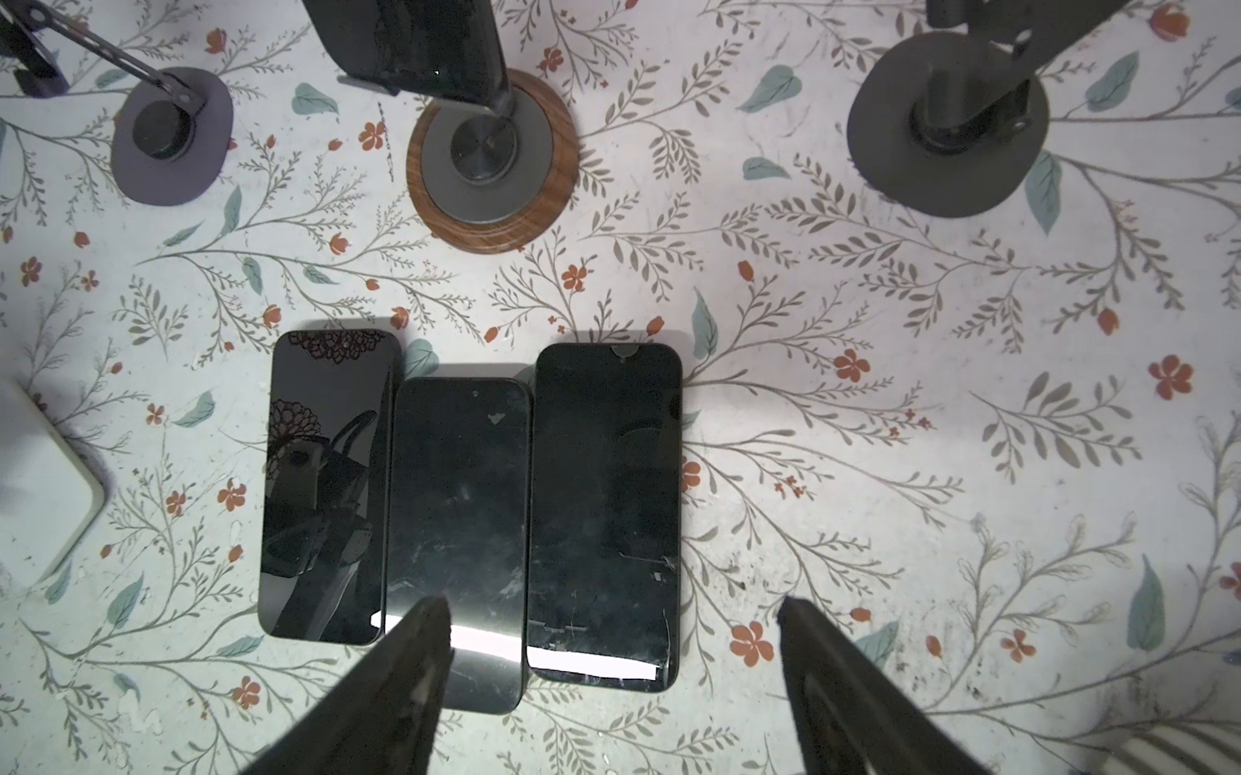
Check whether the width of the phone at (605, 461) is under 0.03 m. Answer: No.
